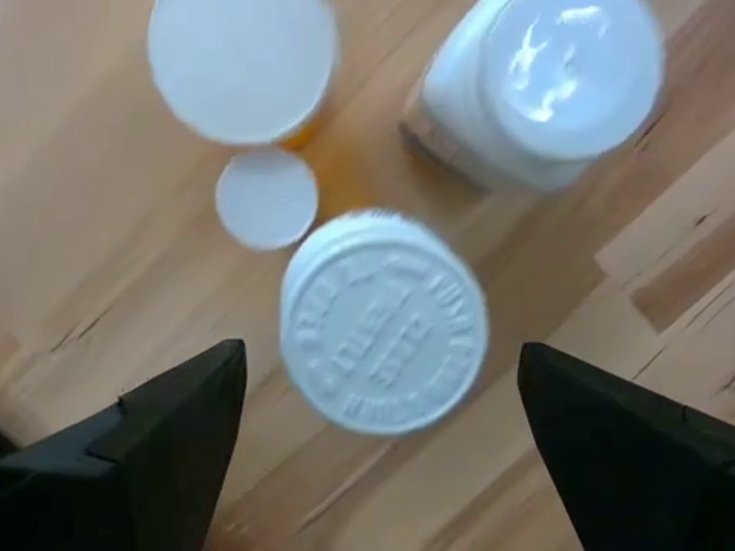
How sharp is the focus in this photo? The image is somewhat soft and blurry, with fine details hard to make out.
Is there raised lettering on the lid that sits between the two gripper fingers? Yes, there is
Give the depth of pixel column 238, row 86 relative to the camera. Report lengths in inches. 5
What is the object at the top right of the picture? A white bottle
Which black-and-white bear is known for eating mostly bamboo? The giant panda
